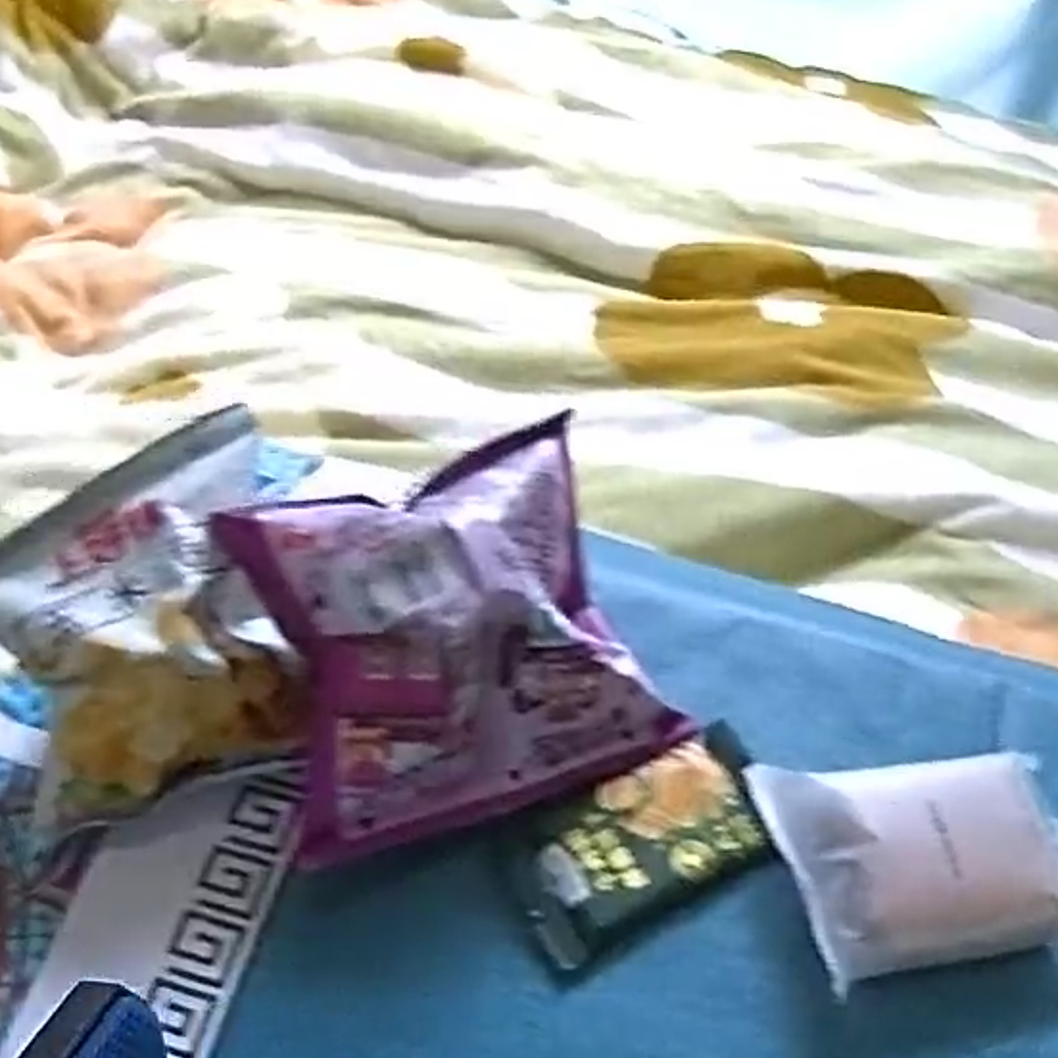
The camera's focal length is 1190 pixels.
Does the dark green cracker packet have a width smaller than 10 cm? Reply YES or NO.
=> YES
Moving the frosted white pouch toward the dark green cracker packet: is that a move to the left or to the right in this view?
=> left
